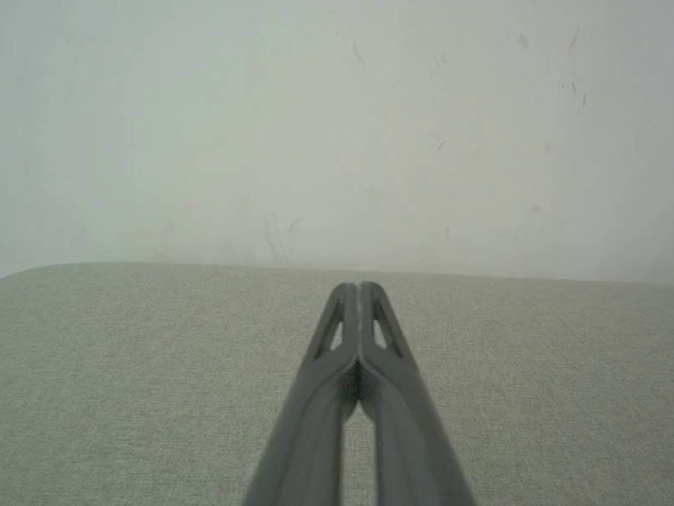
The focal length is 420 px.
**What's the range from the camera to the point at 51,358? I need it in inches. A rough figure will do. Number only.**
13

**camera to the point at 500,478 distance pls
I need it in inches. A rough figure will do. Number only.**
9

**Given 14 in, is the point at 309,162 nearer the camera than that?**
nope

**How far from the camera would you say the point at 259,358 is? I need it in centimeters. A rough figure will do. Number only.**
32

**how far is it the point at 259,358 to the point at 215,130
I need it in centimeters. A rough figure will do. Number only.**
28

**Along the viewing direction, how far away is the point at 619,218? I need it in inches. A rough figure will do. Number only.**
21

